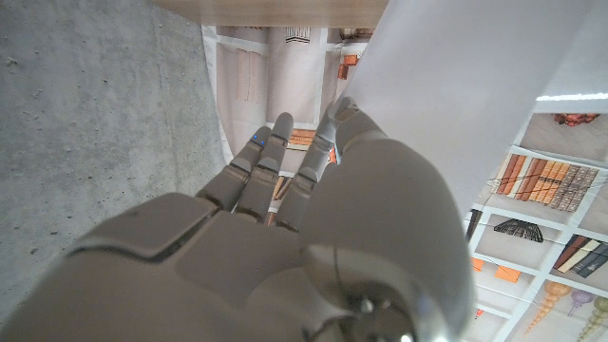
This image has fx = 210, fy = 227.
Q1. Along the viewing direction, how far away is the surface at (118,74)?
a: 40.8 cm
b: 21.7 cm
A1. a

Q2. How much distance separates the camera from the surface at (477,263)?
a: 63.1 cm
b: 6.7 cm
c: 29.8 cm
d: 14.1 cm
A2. a

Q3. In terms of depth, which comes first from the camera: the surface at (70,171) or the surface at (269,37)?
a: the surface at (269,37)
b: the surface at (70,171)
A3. b

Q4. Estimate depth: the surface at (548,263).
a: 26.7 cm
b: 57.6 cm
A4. b

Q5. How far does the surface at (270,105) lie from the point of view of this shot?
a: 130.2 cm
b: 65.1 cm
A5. b

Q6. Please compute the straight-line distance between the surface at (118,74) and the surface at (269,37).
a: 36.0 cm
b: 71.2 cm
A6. a

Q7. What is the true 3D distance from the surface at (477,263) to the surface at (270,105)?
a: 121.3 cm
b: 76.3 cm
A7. b

